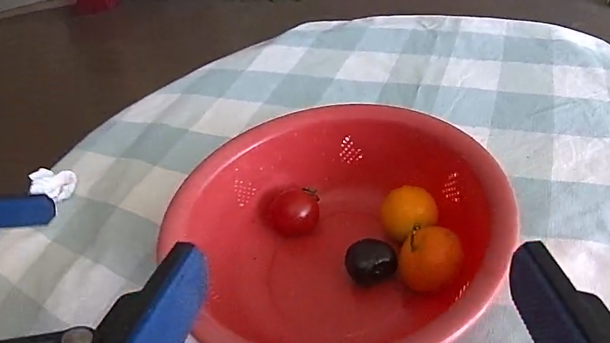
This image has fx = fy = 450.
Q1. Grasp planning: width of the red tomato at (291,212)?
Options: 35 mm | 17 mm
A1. 35 mm

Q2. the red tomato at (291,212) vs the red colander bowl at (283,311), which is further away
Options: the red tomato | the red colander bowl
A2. the red tomato

